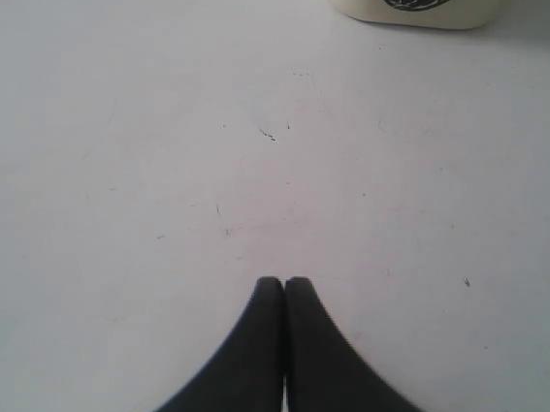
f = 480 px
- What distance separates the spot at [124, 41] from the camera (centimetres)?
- approximately 36.8 cm
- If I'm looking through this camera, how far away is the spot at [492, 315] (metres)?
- approximately 0.239 m
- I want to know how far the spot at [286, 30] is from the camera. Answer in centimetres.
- approximately 39.0 cm
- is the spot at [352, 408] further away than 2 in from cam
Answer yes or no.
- yes
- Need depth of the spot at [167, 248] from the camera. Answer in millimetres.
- approximately 252 mm
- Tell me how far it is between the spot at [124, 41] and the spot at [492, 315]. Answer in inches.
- approximately 12.4 in
